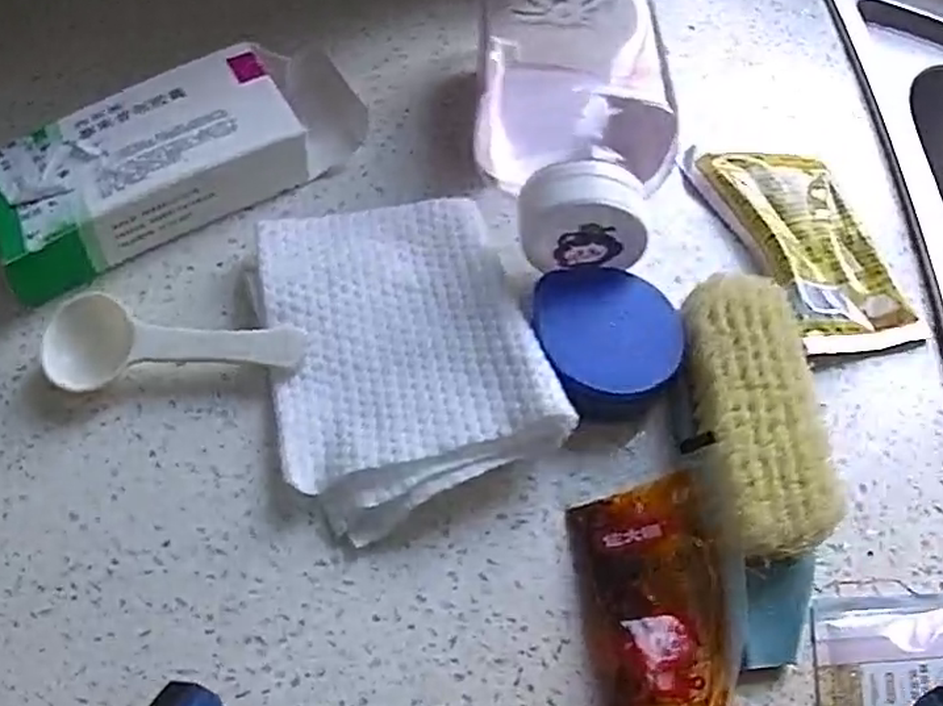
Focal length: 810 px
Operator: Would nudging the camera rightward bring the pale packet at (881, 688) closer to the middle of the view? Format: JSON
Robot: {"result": "yes"}
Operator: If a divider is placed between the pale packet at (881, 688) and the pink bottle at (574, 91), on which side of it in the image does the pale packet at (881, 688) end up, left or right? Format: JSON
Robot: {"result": "right"}
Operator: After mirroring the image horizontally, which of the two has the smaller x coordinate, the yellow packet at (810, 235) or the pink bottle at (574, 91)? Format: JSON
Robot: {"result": "the yellow packet"}
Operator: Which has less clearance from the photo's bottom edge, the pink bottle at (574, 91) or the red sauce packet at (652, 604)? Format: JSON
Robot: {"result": "the red sauce packet"}
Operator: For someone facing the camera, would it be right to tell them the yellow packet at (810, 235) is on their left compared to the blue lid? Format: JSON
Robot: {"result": "yes"}
